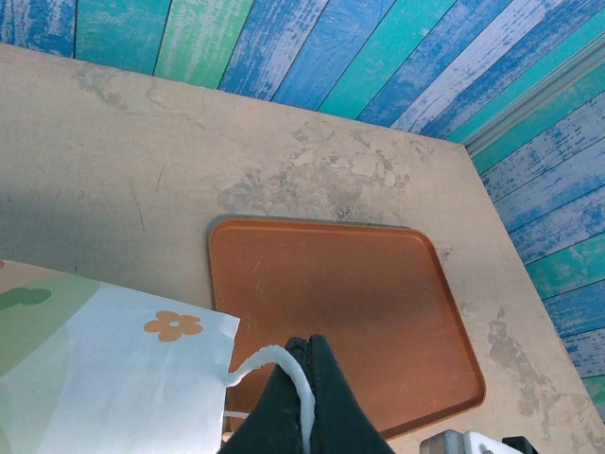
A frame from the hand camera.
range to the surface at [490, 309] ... 631 millimetres
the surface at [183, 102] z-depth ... 496 millimetres
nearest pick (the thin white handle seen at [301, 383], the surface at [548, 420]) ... The thin white handle seen at [301, 383]
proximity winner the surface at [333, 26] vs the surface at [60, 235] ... The surface at [60, 235]
